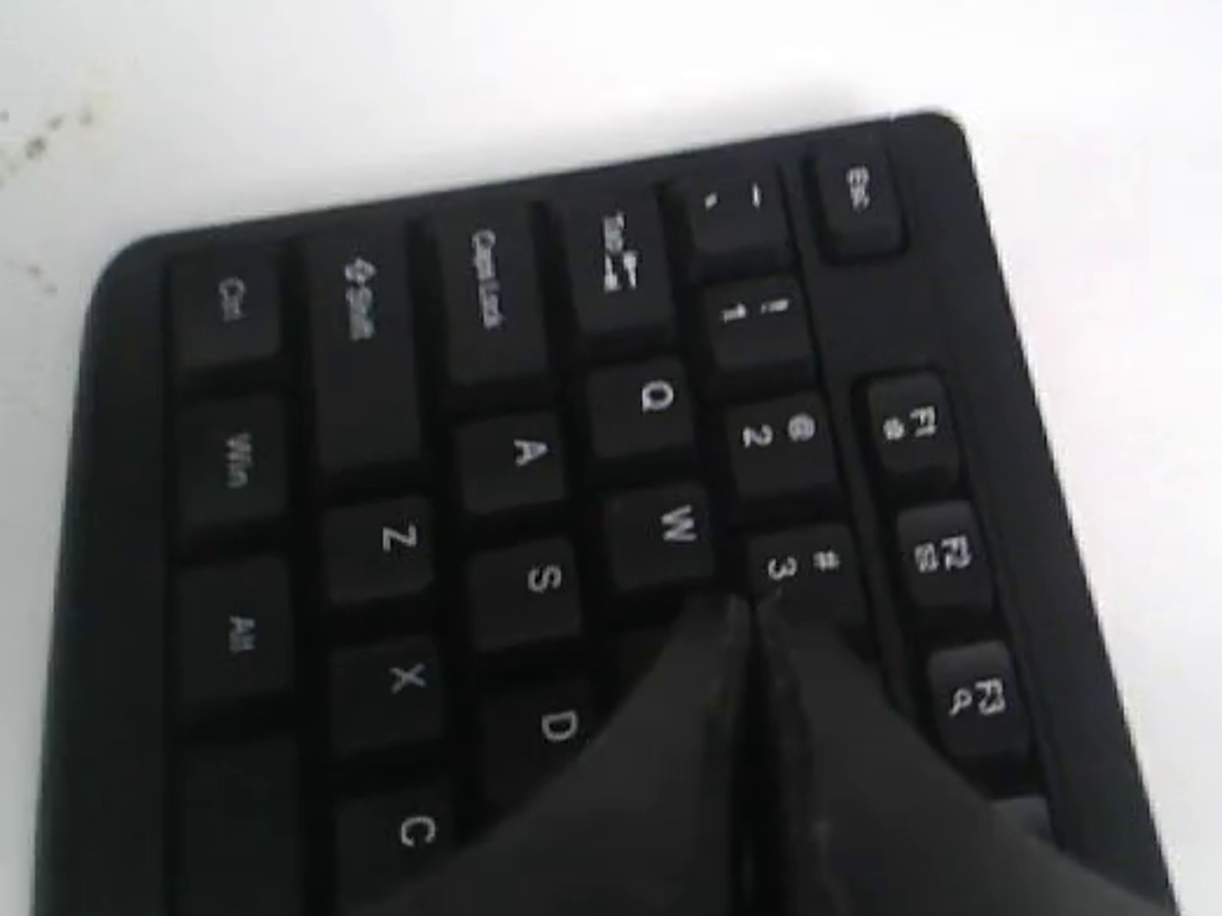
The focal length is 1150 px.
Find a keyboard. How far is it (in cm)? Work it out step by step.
Pixel: (414, 461)
Edge pixels: (54, 632), (1062, 506)
Apparent size = sqrt((1062 - 54)^2 + (632 - 506)^2) = 1016 px
Actual size ≈ 14.3 cm
Depth = focal length * actual size / apparent size = 1150 * 14.3 / 1016 = 16.2 cm
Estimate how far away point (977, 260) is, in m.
0.177
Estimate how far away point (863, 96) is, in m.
0.208
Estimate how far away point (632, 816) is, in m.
0.073
